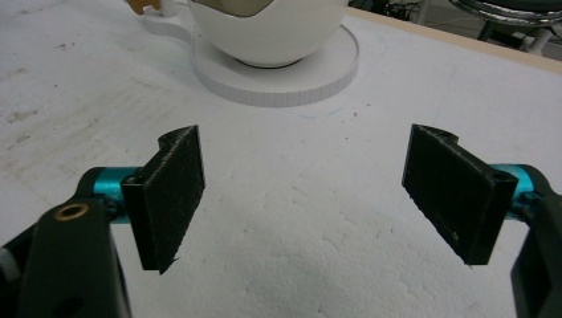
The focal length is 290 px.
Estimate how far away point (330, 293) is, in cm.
14.7
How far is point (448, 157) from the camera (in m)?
0.089
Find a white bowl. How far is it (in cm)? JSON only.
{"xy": [268, 32], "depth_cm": 20.9}
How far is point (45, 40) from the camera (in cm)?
31.5
